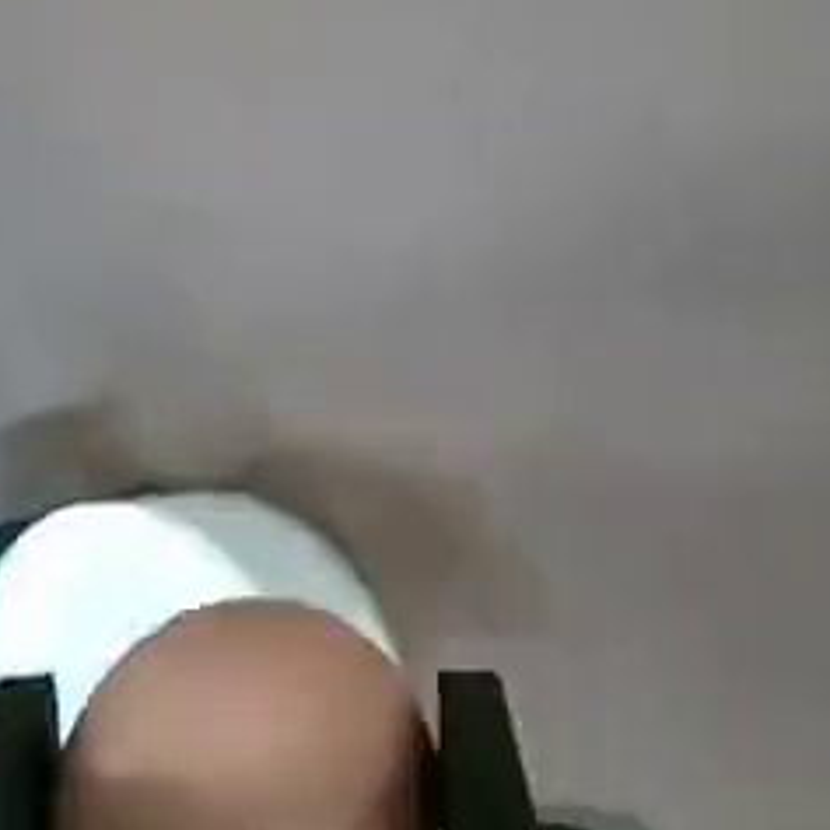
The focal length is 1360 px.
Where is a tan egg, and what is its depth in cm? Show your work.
Pixel: (243, 821)
Opposite edges: (61, 817), (422, 817)
Span in pixels = 422 − 61 = 361 px
Real span ≈ 3.8 cm
Distance = focal length × real span / span in pixels = 1360 × 3.8 / 361 = 14.3 cm
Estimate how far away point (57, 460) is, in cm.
41.8
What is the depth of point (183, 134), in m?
0.367
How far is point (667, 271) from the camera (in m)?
0.293
